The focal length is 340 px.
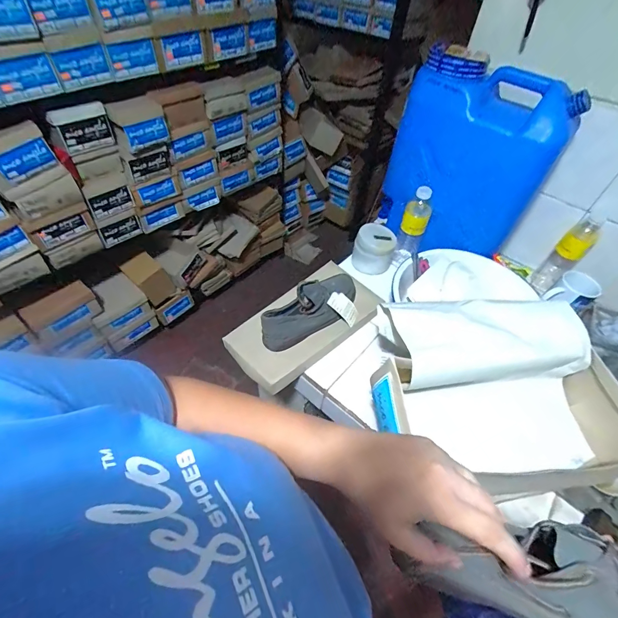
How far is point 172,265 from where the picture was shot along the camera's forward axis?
4.889 feet

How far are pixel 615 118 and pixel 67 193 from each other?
50.24 inches

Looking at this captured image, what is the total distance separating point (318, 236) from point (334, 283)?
5.380ft

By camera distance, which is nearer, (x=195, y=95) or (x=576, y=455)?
(x=576, y=455)

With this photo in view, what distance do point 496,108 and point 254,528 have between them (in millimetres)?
789

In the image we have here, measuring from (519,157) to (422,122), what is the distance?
7.92 inches

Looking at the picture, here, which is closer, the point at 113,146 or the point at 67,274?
the point at 113,146

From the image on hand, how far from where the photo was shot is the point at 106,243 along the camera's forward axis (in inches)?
43.92

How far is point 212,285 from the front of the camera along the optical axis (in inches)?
66.01

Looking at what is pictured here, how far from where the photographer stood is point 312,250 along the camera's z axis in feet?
7.45

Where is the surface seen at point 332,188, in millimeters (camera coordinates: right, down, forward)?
(141, -716, 2047)

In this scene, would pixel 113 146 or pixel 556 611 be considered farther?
pixel 113 146

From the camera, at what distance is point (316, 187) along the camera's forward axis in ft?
6.54

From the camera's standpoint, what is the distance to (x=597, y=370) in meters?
0.51

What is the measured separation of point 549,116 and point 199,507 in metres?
0.81

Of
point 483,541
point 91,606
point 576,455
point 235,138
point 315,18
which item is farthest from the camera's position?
point 315,18

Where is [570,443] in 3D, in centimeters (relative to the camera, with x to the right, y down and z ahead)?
(39.7, 20.4, 52.1)

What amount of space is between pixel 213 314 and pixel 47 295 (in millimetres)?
805

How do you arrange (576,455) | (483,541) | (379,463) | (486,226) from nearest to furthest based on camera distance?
1. (483,541)
2. (379,463)
3. (576,455)
4. (486,226)

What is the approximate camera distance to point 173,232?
4.587 feet

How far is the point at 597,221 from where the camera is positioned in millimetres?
780

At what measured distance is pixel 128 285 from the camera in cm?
132.4

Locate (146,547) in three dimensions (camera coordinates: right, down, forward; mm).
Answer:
(-76, 112, 161)
